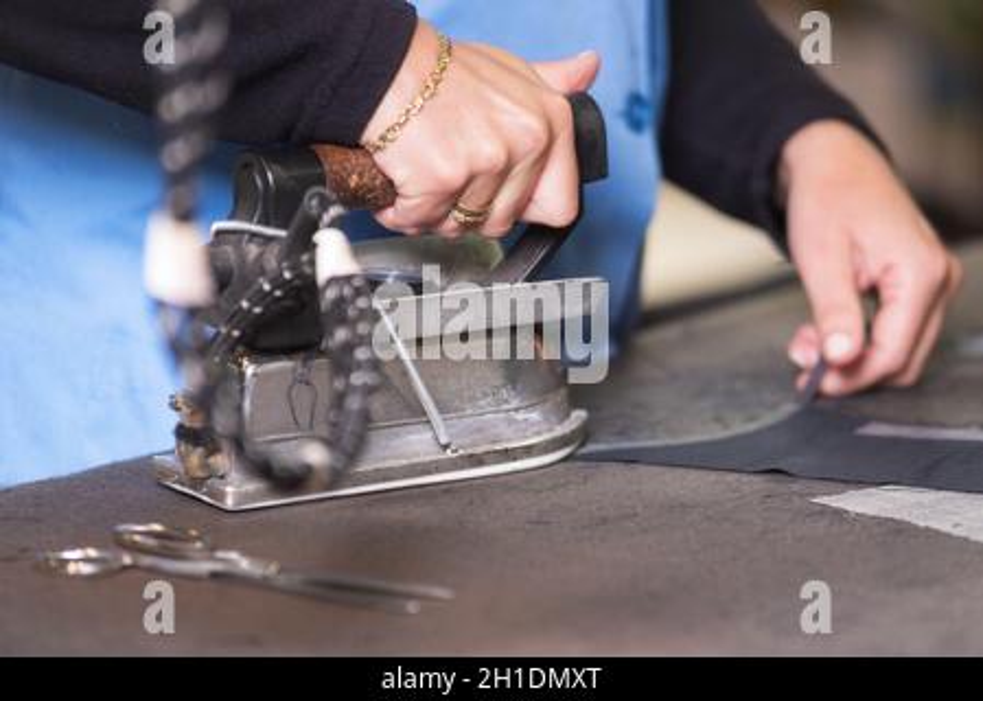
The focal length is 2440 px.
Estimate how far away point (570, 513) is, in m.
1.133
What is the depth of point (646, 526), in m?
1.109
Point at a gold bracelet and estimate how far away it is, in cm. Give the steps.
Location: (417, 101)
Endpoints: (377, 152), (452, 42)
Apparent size = sqrt((452 - 377)^2 + (152 - 42)^2) = 133 px
Physical size: about 6.3 cm
Distance = focal length * physical size / apparent size = 2440 * 6.3 / 133 = 115.6 cm
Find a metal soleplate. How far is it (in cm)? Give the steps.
Location: (386, 476)
Endpoints: (163, 485), (579, 445)
Apparent size = sqrt((579 - 163)^2 + (485 - 445)^2) = 418 px
Physical size: about 20.4 cm
Distance = focal length * physical size / apparent size = 2440 * 20.4 / 418 = 119.1 cm
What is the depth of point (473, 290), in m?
1.200
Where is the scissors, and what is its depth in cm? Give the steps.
Location: (230, 568)
Endpoints: (42, 555), (449, 599)
Apparent size = sqrt((449 - 42)^2 + (599 - 555)^2) = 409 px
Physical size: about 17.4 cm
Distance = focal length * physical size / apparent size = 2440 * 17.4 / 409 = 103.8 cm
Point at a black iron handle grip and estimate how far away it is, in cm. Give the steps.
Location: (382, 191)
Endpoints: (327, 182), (603, 136)
Apparent size = sqrt((603 - 327)^2 + (182 - 136)^2) = 280 px
Physical size: about 13.3 cm
Distance = focal length * physical size / apparent size = 2440 * 13.3 / 280 = 115.9 cm
